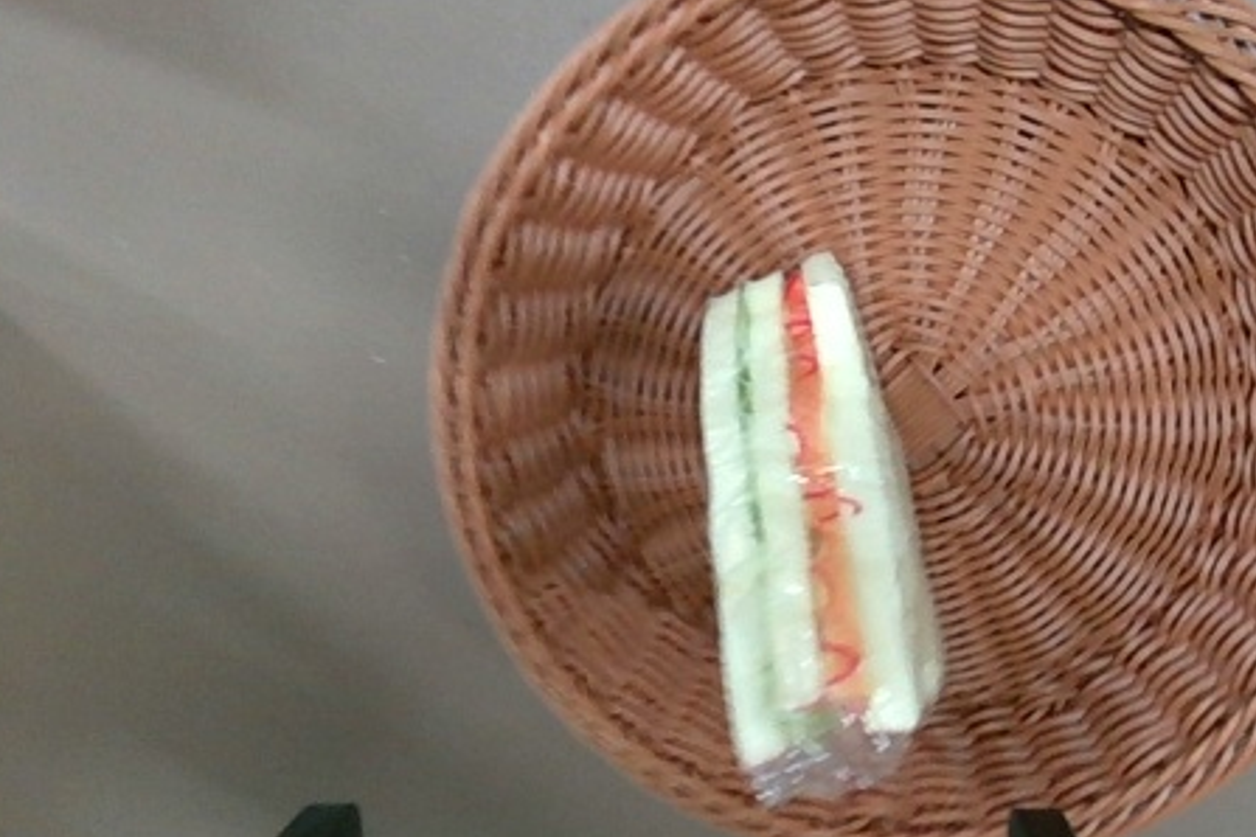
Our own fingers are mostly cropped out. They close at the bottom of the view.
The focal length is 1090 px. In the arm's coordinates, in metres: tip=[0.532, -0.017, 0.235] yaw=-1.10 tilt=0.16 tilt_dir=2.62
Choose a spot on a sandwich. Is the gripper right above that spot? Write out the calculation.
Sandwich: pixel (821, 523)
Spot straight below the gripper: (791, 551)
Error right in the image: about 0.008 m
Error up in the image: about 0.006 m
Image right, in the arm's axes = (cos(yaw), sin(yaw)) = (cos(-1.10), sin(-1.10)) = (0.454, -0.891)
Image up, in the arm's axes = (-sin(yaw), cos(yaw)) = (0.891, 0.454)
Move = error right * image right + error up * image up = 0.008 * (0.454, -0.891) + 0.006 * (0.891, 0.454) = (0.009, -0.004) m
Goal = tip + move = (0.532, -0.017) + (0.009, -0.004) = (0.541, -0.021) m
Distance to move = sqrt(0.009^2 + (-0.004)^2) = 0.010 m
Lined up (within 0.02 m)? 0.010 < 0.02, so yes
